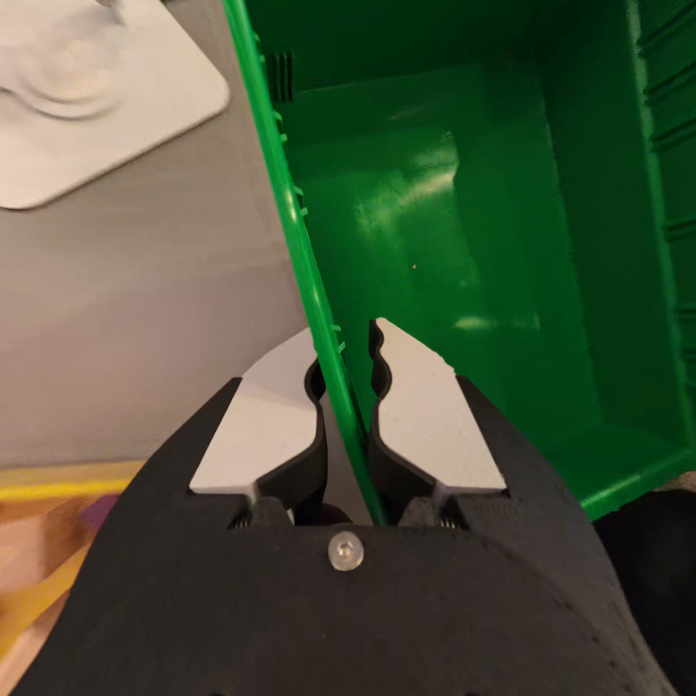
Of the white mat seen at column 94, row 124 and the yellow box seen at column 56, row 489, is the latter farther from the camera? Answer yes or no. No
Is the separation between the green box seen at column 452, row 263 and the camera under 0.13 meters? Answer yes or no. No
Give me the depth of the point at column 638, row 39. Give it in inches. Approximately 5.6 inches
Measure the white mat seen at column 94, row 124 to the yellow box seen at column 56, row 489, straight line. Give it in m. Approximately 0.296 meters
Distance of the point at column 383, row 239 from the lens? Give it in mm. Approximately 176 millimeters
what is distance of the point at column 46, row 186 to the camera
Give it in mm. Approximately 238 millimeters
